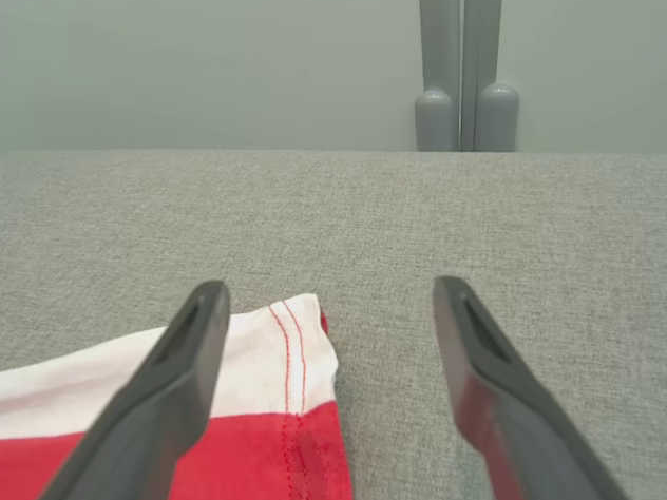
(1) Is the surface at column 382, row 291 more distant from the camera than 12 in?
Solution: No
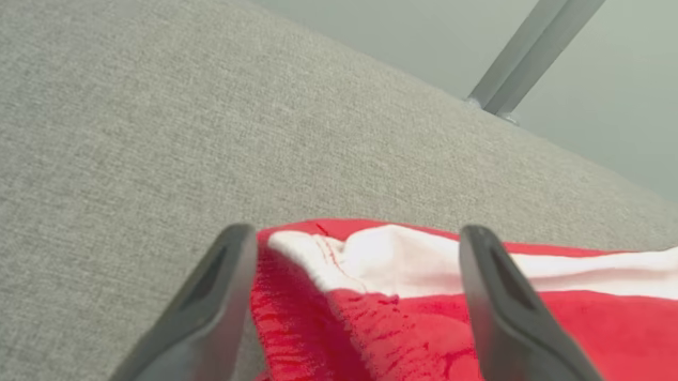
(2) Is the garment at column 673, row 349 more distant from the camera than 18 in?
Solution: No
